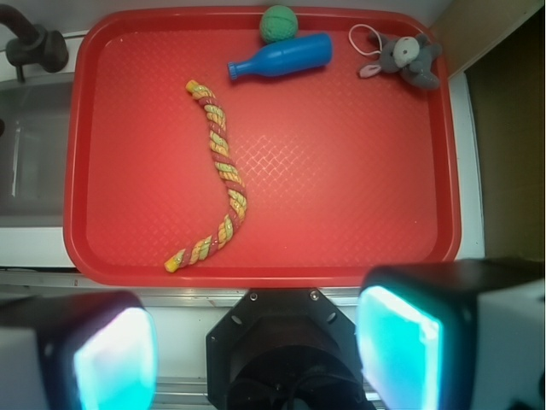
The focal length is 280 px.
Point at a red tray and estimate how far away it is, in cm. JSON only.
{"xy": [84, 128], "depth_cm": 29.0}
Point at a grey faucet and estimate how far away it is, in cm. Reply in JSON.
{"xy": [30, 43], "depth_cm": 26.7}
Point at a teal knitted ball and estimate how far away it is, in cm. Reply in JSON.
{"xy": [279, 21], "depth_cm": 27.9}
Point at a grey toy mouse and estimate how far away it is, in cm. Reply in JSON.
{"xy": [404, 58], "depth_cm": 27.7}
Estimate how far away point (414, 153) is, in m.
0.30
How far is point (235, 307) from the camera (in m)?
0.27
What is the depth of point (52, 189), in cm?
29.4
